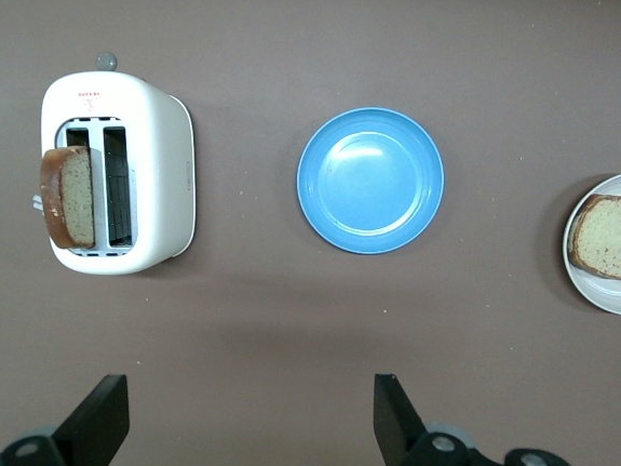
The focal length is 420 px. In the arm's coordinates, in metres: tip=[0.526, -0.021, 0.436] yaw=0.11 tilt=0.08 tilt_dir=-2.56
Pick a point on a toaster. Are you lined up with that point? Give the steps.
Toaster: pixel (139, 188)
Going straight down, the gripper lands at: (294, 230)
Gap right in the picture ≈ -0.157 m
Gap up in the picture ≈ 0.069 m
Picture right, in the arm's axes = (cos(yaw), sin(yaw)) = (cos(0.11), sin(0.11)) = (0.994, 0.110)
Picture up, in the arm's axes = (-sin(yaw), cos(yaw)) = (-0.110, 0.994)
Move = gap right * picture right + gap up * picture up = -0.157 * (0.994, 0.110) + 0.069 * (-0.110, 0.994) = (-0.164, 0.051) m
Target = tip + move = (0.526, -0.021) + (-0.164, 0.051) = (0.362, 0.030) m
Length of the move = sqrt((-0.164)^2 + 0.051^2) = 0.172 m
Lined up (within 0.02 m)? 0.172 >= 0.02, so no
